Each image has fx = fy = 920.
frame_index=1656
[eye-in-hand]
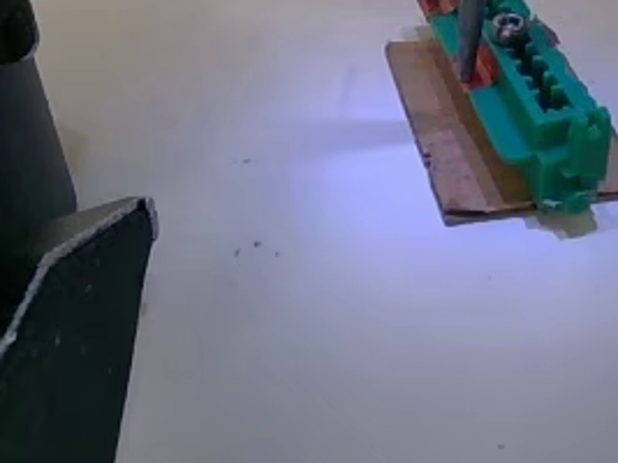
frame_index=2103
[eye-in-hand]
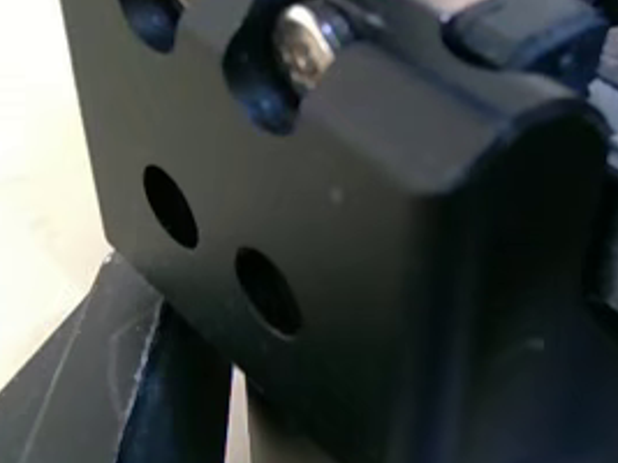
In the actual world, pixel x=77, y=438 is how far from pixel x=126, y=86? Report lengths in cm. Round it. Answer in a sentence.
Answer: A straight line from pixel x=77, y=438 to pixel x=126, y=86 would be 2 cm long.
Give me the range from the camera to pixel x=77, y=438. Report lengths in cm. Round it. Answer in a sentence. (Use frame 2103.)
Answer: Pixel x=77, y=438 lies at roughly 6 cm from the camera.
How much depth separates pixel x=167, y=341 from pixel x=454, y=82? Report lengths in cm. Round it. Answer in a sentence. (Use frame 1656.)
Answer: Relative to the camera, pixel x=454, y=82 is deeper than pixel x=167, y=341 by 3 cm.
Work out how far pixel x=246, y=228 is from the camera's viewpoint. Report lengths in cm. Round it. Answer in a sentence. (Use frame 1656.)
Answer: From the lens, pixel x=246, y=228 is about 12 cm away.
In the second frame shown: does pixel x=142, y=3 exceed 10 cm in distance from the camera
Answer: No
